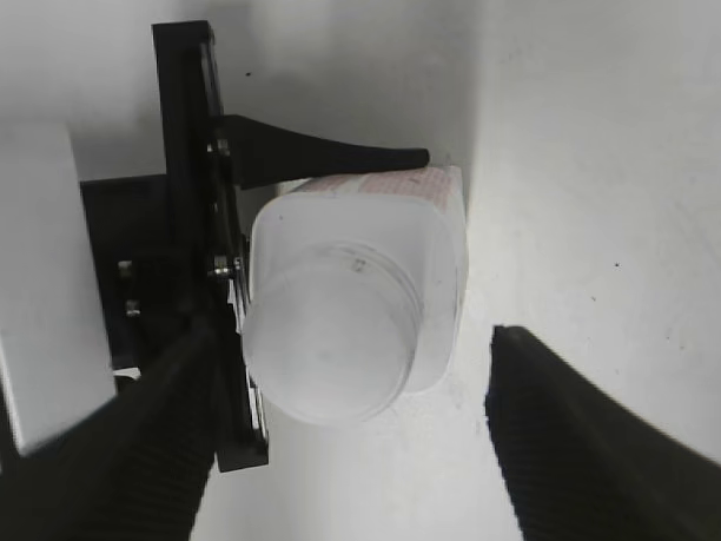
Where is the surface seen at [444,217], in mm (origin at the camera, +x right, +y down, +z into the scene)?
(22, -14, 147)

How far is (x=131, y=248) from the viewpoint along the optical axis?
0.173 metres

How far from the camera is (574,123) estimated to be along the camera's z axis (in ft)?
0.714

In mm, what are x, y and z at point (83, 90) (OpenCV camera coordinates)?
(-121, -79, 252)

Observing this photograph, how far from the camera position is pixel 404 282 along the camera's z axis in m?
0.134

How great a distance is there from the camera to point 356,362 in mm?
127

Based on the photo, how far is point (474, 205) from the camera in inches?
9.24

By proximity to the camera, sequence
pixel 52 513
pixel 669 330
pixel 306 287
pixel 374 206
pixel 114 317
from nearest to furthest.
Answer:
pixel 52 513, pixel 306 287, pixel 374 206, pixel 114 317, pixel 669 330

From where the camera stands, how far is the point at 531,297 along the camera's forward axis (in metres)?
0.243

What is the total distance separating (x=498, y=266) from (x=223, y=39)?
0.481 feet

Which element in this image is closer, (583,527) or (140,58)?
(583,527)

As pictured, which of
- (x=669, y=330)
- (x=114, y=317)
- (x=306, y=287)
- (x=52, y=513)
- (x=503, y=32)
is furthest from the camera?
(x=669, y=330)

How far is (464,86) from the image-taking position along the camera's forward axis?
0.724 ft

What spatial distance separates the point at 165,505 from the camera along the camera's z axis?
9.2 cm

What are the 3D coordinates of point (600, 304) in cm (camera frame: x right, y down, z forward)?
(9.8, 1.4, 23.8)

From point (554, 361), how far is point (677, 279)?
157mm

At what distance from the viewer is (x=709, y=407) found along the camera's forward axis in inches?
9.59

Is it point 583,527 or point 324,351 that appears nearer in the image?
point 583,527

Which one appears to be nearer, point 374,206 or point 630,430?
point 630,430

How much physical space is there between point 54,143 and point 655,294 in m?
0.216

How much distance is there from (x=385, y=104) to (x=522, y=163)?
0.059 metres

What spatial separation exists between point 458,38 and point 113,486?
19.5 cm

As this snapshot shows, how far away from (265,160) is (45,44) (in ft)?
0.450
